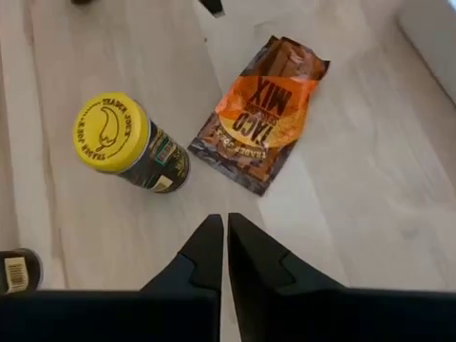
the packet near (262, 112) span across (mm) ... 75
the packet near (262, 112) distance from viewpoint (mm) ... 264
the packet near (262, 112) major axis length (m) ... 0.120
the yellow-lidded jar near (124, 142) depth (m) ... 0.175
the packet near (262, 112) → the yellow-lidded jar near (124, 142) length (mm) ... 137
